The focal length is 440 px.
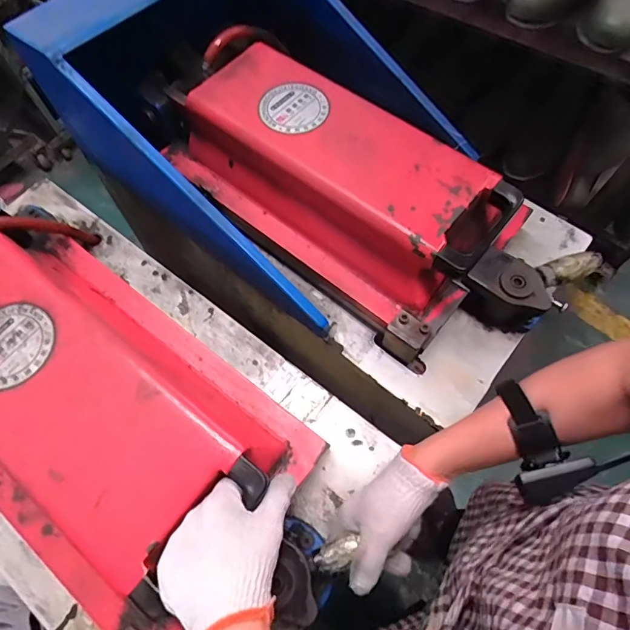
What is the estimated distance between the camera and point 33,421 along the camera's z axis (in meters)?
0.438

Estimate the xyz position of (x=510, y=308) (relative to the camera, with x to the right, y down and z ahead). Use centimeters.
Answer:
(25.5, -0.8, 57.9)

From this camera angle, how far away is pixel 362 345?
612 mm

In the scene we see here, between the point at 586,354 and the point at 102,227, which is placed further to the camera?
the point at 102,227

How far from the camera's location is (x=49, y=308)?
495 millimetres

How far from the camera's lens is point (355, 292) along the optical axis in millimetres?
598

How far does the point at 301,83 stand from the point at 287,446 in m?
0.496

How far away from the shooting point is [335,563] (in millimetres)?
439

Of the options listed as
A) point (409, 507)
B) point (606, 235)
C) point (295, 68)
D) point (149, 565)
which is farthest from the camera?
point (606, 235)

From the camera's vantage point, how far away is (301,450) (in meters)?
0.509

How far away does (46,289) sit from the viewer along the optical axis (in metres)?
0.507

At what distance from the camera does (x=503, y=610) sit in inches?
12.60

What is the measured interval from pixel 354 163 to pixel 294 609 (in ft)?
1.644

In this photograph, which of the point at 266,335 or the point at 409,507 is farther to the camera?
the point at 266,335

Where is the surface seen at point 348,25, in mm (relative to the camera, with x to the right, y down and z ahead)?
(52, -455, 697)

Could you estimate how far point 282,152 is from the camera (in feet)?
1.936

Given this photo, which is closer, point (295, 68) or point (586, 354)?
point (586, 354)

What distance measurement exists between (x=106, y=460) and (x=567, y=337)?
1.622m

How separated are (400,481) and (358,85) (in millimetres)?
659

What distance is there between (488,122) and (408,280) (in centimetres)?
55.6

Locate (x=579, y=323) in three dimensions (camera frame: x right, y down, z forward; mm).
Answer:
(944, 29, 1584)

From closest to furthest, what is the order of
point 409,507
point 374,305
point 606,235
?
1. point 409,507
2. point 374,305
3. point 606,235

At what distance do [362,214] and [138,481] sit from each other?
39.0 centimetres
